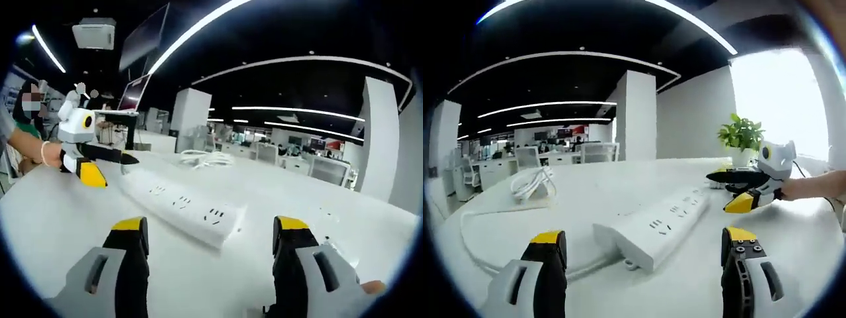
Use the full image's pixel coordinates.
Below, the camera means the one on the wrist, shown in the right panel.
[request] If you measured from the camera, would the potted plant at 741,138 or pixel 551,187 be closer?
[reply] Pixel 551,187.
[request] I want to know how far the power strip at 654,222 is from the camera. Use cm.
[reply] 15.1 centimeters.
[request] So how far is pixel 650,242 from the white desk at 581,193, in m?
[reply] 0.241 meters.
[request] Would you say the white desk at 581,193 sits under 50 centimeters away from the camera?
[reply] Yes.
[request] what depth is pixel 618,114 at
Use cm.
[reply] 285.8 centimeters.
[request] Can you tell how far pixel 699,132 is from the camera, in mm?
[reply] 2520 millimeters.
